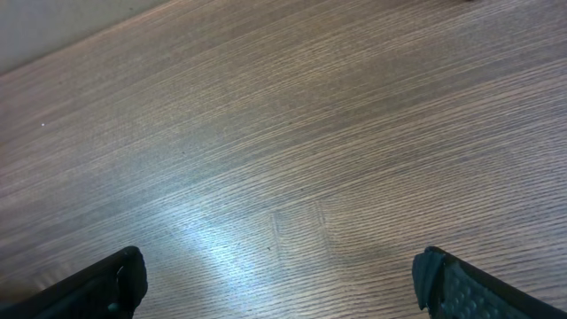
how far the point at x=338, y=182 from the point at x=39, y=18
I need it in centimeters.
40.0 cm
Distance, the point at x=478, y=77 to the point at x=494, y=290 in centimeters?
20.3 cm
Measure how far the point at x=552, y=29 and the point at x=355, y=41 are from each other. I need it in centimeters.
14.2 cm
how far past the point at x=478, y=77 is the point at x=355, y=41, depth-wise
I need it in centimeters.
3.9 cm
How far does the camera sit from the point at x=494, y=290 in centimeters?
6.4 cm
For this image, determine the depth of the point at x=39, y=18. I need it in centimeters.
33.9 cm
